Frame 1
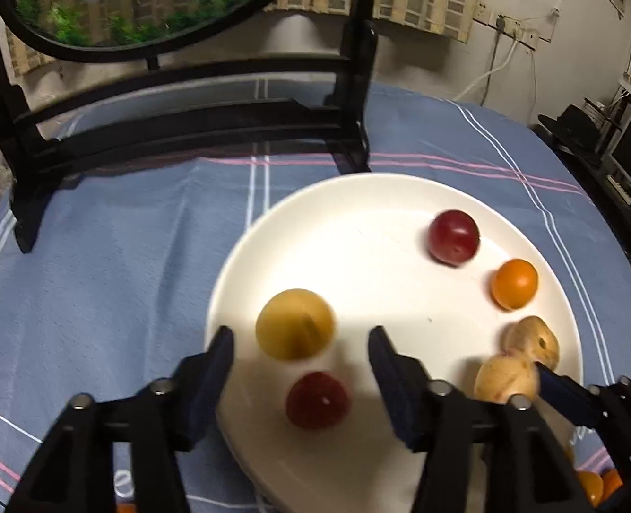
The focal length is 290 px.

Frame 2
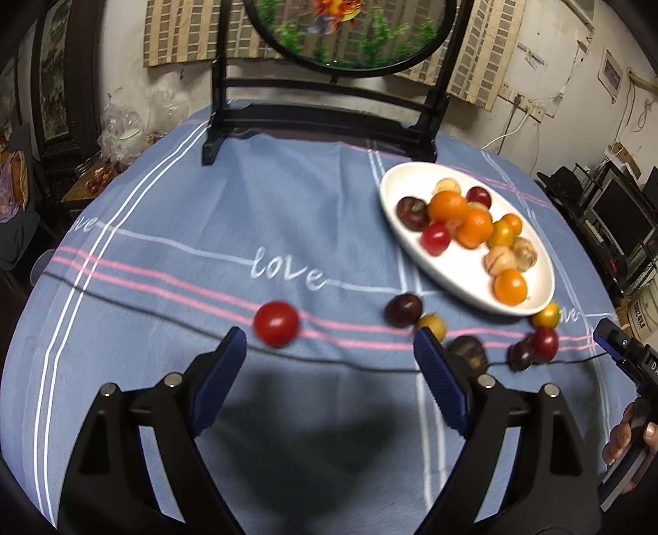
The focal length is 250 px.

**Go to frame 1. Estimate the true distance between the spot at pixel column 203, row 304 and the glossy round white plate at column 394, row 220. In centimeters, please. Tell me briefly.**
Close to 15.1 centimeters.

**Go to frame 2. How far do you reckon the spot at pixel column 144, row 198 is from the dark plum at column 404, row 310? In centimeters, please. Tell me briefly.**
It's about 29.1 centimeters.

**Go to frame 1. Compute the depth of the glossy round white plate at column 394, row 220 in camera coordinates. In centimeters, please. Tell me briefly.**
21.9 centimeters.

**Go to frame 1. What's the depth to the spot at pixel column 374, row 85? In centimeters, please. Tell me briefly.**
The spot at pixel column 374, row 85 sits about 39.5 centimeters away.

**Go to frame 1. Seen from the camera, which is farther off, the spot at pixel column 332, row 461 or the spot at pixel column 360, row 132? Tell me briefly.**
It would be the spot at pixel column 360, row 132.

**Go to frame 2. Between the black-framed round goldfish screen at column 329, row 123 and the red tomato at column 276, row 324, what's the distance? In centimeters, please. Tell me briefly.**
They're about 32.5 centimeters apart.

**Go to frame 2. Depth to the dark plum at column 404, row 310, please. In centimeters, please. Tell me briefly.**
The depth is 18.2 centimeters.

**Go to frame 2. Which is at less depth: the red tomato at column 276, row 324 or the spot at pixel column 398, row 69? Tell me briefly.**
The nearer one is the red tomato at column 276, row 324.

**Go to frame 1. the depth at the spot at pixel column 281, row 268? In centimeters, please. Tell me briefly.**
Looks like 18.1 centimeters.

